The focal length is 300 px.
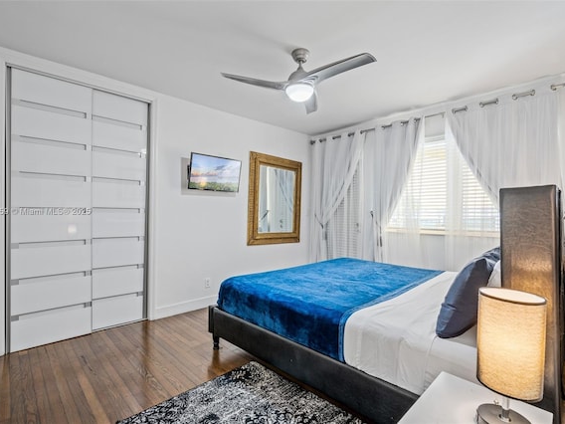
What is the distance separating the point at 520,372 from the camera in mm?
969

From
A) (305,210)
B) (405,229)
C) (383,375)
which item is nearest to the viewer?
(383,375)

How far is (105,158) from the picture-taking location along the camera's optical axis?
3274 mm

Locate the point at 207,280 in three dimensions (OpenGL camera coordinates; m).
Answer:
(-1.00, -0.91, -4.06)

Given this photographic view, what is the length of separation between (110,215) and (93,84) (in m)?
1.37

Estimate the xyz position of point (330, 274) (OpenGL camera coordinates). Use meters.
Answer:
(0.48, -0.62, -3.02)

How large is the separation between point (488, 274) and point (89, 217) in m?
3.48

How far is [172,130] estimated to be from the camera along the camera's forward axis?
3723 millimetres

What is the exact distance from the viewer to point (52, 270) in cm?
295

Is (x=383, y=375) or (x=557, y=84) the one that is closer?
(x=383, y=375)

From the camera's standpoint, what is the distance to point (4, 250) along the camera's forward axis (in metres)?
2.67

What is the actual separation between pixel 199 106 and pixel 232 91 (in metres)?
0.69

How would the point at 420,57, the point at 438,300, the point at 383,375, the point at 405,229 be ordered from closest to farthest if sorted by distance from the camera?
the point at 383,375 < the point at 438,300 < the point at 420,57 < the point at 405,229

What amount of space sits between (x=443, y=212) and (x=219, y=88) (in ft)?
10.1

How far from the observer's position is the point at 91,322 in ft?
10.4

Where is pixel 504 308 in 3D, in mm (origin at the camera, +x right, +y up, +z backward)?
(720, -311, -990)

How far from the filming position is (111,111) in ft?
10.9

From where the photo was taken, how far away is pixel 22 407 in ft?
6.34

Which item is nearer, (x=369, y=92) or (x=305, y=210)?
(x=369, y=92)

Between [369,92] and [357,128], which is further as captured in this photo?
[357,128]

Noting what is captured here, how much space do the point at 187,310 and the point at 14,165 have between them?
2329mm

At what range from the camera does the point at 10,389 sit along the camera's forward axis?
2126 millimetres

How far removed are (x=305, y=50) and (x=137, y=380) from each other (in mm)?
2903
